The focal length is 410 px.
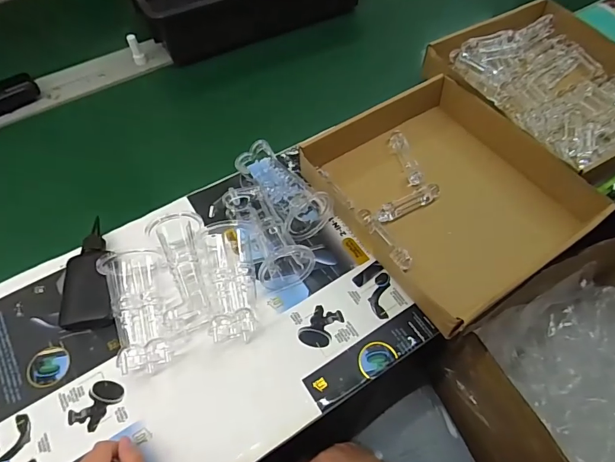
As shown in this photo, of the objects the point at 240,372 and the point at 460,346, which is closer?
the point at 240,372

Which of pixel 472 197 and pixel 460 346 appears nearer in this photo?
pixel 460 346

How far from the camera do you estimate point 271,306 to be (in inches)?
19.14

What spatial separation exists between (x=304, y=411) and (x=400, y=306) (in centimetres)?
15.9

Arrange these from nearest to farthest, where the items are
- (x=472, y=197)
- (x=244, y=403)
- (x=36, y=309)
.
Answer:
(x=244, y=403) → (x=36, y=309) → (x=472, y=197)

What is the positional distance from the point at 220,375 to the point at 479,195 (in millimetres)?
458

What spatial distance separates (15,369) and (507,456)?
0.61 m

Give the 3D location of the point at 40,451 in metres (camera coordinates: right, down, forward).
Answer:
(-0.260, 0.216, 0.413)

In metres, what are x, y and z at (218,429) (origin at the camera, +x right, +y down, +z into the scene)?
(-0.090, 0.204, 0.425)

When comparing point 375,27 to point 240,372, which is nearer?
point 240,372

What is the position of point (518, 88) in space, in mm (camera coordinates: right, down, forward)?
(344, -232, 663)

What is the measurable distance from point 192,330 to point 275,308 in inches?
3.79

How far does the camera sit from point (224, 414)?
0.43 meters

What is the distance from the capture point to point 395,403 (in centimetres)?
57.4

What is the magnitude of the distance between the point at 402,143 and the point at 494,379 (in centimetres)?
35.2

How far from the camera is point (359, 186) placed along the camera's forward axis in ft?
1.97

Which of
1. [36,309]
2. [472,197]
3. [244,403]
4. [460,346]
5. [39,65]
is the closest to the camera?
[244,403]

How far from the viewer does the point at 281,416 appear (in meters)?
0.43

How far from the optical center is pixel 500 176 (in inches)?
23.53

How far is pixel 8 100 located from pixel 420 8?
2.612 ft

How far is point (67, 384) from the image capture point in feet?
1.47

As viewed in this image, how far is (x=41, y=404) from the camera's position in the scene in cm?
43.8

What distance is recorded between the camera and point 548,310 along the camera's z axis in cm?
68.4
